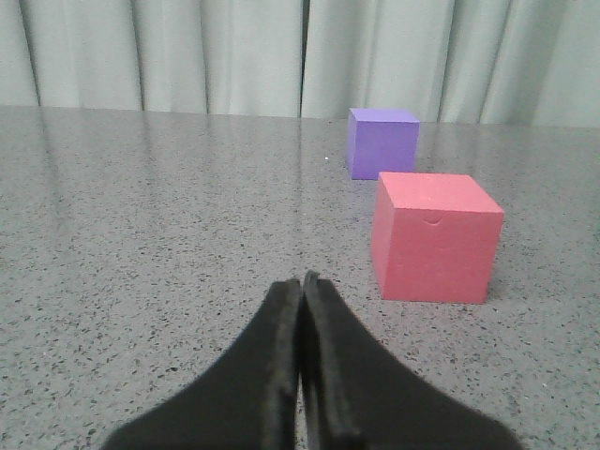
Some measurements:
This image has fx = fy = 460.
which nearer pixel (368, 412) or pixel (174, 362) - pixel (368, 412)
depth to pixel (446, 251) - 25.7 centimetres
sensor-to-pixel (387, 25) distance - 65.9 centimetres
measured depth of pixel (137, 288) - 27.2 centimetres
